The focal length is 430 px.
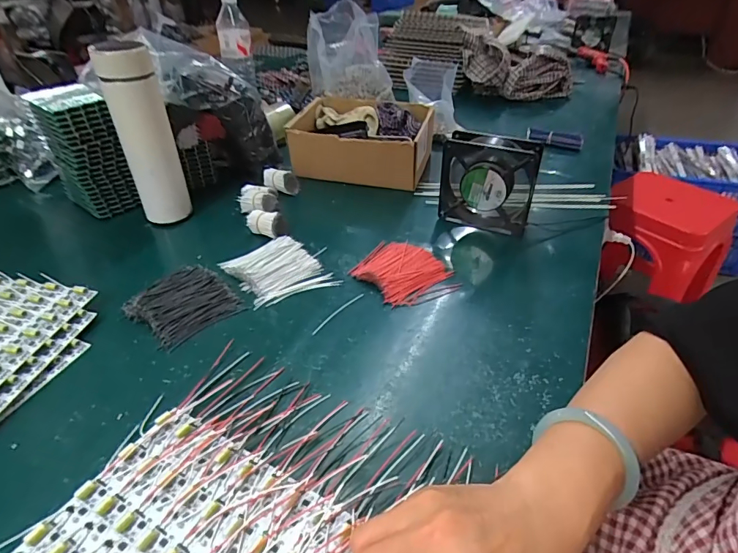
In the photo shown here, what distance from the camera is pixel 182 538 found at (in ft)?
0.965

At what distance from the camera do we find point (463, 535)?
0.214 m

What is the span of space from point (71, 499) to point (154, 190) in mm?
408

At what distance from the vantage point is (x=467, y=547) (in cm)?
20.8

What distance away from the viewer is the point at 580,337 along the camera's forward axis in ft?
1.439

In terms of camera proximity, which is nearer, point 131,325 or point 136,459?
point 136,459

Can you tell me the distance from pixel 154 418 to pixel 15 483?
10.1 cm

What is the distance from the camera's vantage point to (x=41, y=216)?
0.742 m

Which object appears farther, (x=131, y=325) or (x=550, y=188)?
(x=550, y=188)

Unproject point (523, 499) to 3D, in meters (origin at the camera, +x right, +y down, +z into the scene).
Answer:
(0.089, 0.129, 0.250)

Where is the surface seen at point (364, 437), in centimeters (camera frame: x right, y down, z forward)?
(-0.4, 13.2, 35.4)

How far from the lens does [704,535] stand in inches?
11.41

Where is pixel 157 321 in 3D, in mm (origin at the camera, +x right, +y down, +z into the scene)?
(-223, 47, 454)

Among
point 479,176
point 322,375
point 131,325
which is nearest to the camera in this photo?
point 322,375

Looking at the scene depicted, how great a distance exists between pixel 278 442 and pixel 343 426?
54 millimetres

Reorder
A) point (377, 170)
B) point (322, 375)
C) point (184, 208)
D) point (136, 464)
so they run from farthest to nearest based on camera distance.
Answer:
point (377, 170) → point (184, 208) → point (322, 375) → point (136, 464)

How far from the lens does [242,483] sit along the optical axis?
1.062 ft

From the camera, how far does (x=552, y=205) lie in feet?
2.128

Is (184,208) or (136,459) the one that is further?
(184,208)

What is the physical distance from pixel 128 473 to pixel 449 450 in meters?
0.248

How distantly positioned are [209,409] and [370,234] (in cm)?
31.8

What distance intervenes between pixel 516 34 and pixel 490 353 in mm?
1339

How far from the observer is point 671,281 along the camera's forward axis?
110.7cm
